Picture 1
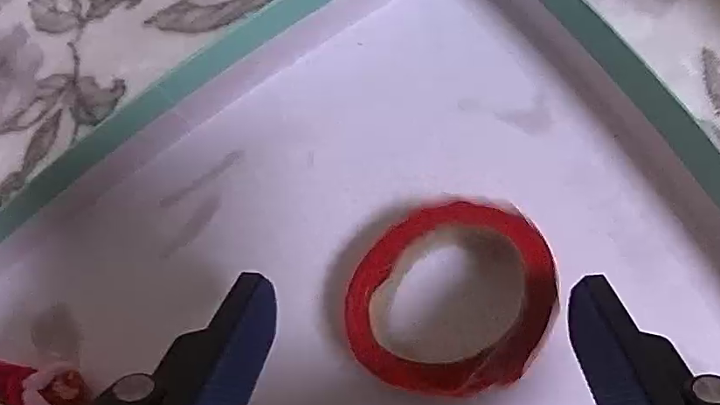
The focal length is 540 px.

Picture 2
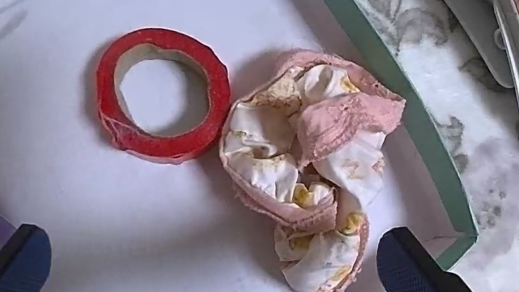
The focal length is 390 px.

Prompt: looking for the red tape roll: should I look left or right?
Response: left

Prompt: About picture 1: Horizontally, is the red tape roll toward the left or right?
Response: right

